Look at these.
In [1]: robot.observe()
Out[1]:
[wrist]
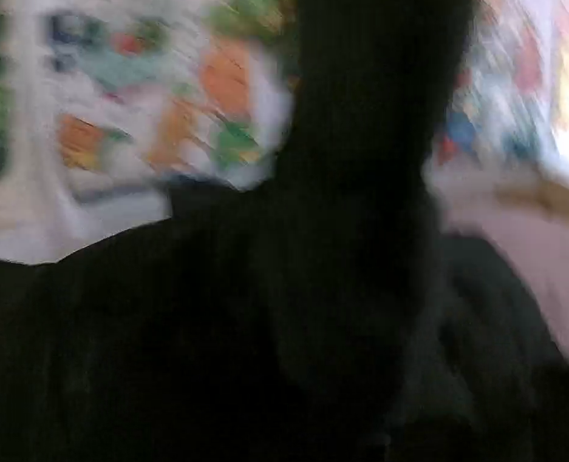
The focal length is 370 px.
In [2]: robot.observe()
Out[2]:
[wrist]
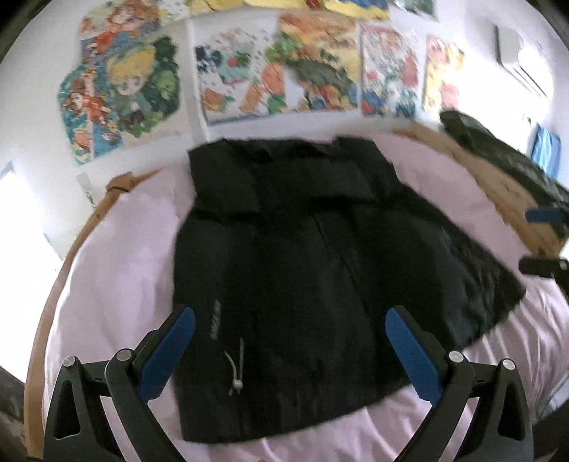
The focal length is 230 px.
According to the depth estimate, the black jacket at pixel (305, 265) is 0.319 metres from the camera.
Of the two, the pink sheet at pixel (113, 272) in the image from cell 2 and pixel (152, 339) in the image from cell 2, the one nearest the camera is pixel (152, 339) in the image from cell 2.
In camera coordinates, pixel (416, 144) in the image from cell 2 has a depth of 0.563 metres.
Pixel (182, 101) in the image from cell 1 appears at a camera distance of 0.433 metres.
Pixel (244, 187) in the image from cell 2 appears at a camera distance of 0.415 metres.
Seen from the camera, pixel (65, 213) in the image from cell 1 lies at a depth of 0.426 metres.
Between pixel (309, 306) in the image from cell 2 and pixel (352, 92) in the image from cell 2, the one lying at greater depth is pixel (352, 92) in the image from cell 2.
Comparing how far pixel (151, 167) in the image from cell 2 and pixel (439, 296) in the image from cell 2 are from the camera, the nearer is pixel (439, 296) in the image from cell 2.
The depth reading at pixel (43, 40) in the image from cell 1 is 0.359 metres.
